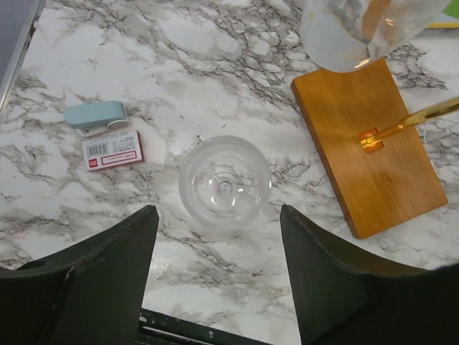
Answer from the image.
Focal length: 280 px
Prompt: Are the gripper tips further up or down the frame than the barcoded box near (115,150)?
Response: down

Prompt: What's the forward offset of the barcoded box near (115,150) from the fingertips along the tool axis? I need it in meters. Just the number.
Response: 0.16

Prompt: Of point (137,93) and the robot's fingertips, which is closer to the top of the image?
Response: point (137,93)

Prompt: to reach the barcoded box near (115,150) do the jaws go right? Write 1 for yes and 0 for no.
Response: 0

